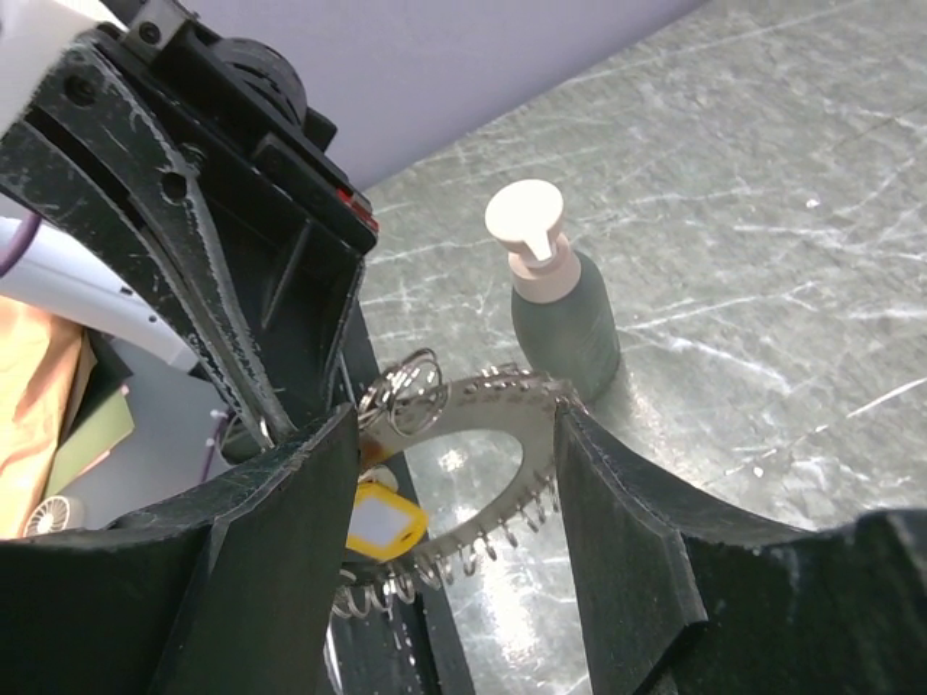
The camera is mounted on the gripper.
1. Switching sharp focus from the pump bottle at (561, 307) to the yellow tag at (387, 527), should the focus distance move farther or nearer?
Nearer.
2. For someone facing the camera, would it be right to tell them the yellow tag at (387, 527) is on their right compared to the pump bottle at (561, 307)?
Yes.
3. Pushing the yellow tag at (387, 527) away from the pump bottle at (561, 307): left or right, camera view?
Left.
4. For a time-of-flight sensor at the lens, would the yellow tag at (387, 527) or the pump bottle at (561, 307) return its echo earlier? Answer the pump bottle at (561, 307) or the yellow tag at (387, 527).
The yellow tag.
